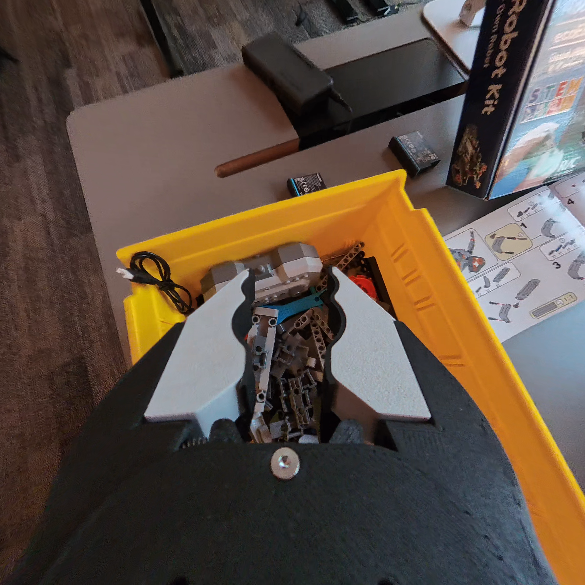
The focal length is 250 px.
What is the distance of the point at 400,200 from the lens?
19.0cm

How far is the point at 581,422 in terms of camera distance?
232 mm

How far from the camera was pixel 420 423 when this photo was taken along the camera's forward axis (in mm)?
61

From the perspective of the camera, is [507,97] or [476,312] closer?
[476,312]

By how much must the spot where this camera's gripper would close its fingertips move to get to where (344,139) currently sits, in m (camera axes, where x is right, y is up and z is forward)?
(0.068, 0.183, 0.164)

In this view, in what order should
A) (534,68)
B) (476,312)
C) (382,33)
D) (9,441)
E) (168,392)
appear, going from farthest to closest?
(9,441) > (382,33) > (534,68) > (476,312) > (168,392)

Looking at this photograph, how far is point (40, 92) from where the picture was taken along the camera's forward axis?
4.107ft

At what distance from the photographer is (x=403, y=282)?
0.699ft

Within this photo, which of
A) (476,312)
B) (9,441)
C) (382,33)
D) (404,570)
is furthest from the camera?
(9,441)

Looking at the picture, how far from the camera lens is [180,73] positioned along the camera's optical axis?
4.197 feet

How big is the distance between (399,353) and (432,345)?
14.6cm

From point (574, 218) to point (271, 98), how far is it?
0.39 m

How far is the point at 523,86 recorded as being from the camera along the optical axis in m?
0.20

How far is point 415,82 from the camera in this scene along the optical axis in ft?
1.12

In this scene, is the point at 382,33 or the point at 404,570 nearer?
the point at 404,570

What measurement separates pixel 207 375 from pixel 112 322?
43.81 inches

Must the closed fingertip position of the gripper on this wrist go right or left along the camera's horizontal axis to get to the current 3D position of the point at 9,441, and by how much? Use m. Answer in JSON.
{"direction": "left", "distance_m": 0.976}

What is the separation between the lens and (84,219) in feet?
3.50

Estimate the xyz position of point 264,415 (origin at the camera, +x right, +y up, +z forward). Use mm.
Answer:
(-25, -111, 223)

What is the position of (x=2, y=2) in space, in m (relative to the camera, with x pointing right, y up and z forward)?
(-1.680, 1.680, 1.424)

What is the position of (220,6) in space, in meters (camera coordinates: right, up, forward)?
(-0.424, 1.677, 1.438)

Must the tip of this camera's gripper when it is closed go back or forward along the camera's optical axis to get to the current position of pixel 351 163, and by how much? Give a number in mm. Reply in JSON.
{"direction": "forward", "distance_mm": 154}

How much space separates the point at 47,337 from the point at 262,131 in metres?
1.16

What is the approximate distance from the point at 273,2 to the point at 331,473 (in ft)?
7.36

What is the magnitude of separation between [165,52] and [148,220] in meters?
1.66

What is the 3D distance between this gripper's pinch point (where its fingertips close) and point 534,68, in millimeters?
250
